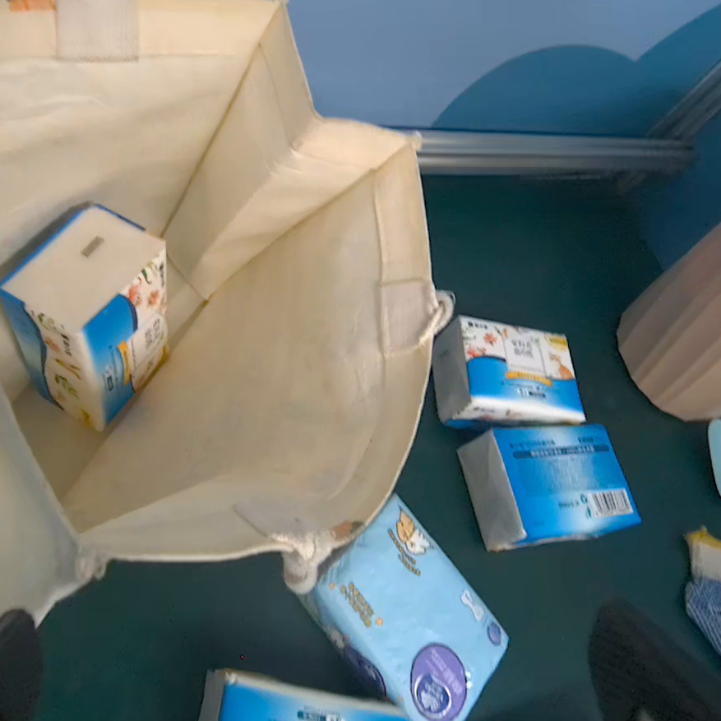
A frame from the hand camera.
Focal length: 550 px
Which is closer to where the photo was taken from, the canvas bag or the barcode pack at column 546, row 479?
Options: the canvas bag | the barcode pack
the canvas bag
Estimate depth: the tissue pack at column 85, row 294.
Options: 32.1 cm | 64.1 cm
32.1 cm
Can u tell how long the barcode pack at column 546, row 479 is
Options: 2.2 cm | 14.2 cm | 7.6 cm | 4.1 cm
14.2 cm
